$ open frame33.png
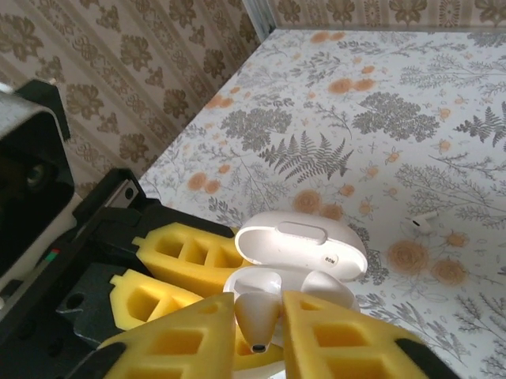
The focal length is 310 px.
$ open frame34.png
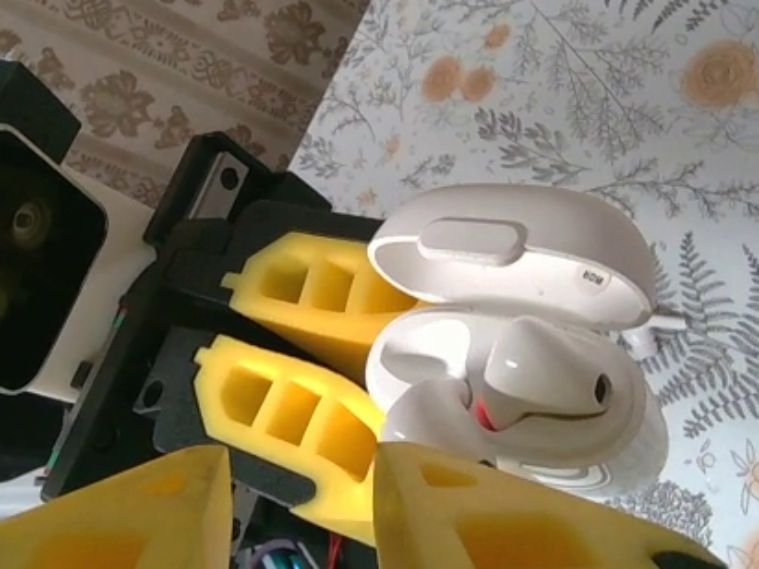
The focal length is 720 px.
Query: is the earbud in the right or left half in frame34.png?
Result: right
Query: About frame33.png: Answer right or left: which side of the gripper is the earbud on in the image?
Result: right
